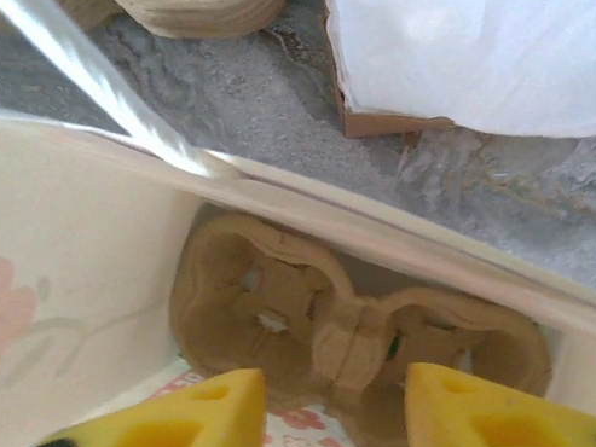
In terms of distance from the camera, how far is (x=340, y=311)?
260 millimetres

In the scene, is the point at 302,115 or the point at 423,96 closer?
the point at 423,96

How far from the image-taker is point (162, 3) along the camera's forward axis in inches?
9.74

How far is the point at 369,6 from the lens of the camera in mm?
268

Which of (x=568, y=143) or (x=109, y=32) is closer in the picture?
(x=568, y=143)

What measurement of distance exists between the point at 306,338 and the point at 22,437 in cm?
17.6

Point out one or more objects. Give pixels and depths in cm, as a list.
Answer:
- pulp cup carrier [354,337]: 25.9 cm

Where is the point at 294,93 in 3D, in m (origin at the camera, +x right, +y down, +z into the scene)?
(-0.002, -0.089, 0.323)

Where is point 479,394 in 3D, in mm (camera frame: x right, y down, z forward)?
(30, 28, 76)

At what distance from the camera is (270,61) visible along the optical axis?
326mm

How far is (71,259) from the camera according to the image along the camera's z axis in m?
0.17

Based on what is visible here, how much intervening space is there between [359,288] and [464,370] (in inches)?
3.34

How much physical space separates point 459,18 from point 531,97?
6.3 cm

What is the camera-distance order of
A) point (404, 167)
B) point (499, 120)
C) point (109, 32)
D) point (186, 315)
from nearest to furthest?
point (499, 120)
point (186, 315)
point (404, 167)
point (109, 32)

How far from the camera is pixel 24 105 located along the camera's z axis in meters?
0.35

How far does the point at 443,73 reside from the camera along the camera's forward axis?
265 millimetres

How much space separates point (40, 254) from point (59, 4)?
19.3 cm

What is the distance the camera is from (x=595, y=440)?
6.0 centimetres
